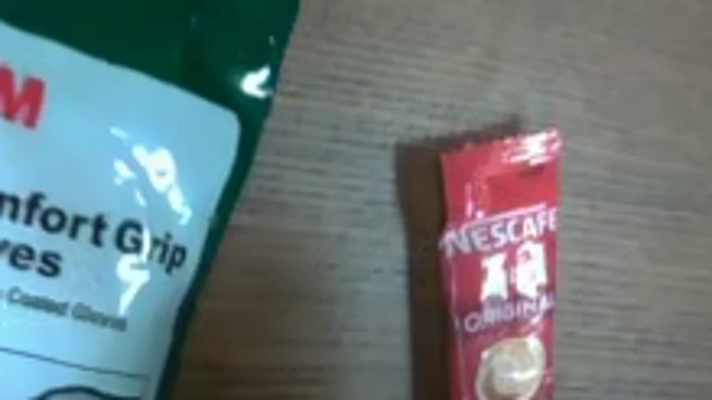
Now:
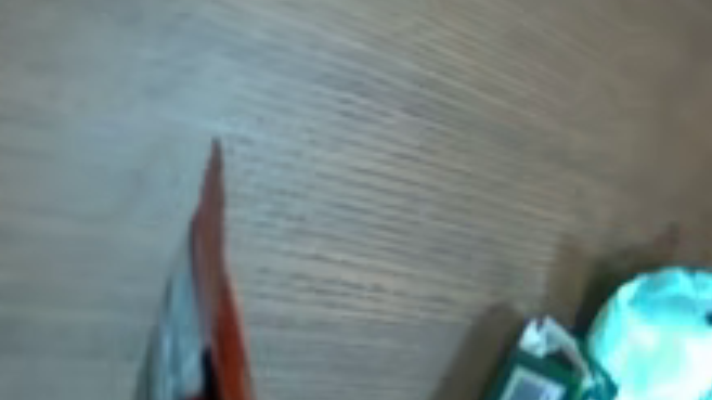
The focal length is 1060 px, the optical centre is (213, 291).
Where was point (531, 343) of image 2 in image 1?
out of view
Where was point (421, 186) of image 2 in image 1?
out of view
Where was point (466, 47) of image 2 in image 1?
out of view
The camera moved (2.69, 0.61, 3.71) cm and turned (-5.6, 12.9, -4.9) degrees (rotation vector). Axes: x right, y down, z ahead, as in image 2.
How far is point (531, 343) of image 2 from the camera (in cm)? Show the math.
In image 1: out of view, so can't triangulate
Depth by eye ≈ 32.1 cm
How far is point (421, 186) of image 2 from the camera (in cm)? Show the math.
In image 1: out of view, so can't triangulate
Depth by eye ≈ 26.8 cm
